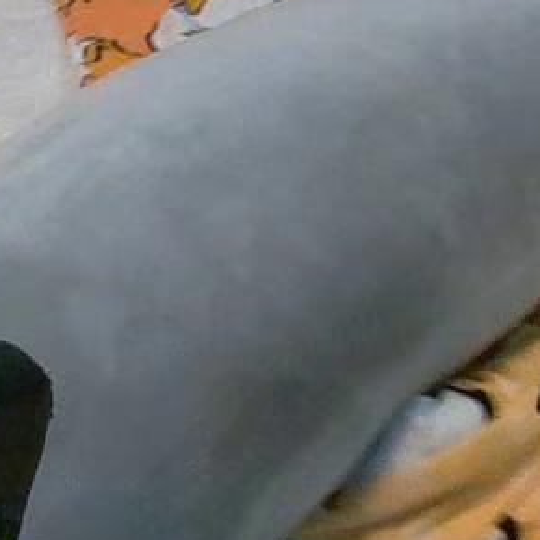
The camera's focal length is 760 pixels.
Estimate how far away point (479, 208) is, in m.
0.236
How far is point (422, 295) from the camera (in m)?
0.225
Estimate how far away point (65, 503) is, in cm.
16.3
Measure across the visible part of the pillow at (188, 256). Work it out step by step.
True size ≈ 13.9 cm
Edge pixels: (54, 122), (370, 439)
Size in the image = sqrt((370 - 54)^2 + (439 - 122)^2) = 448 px
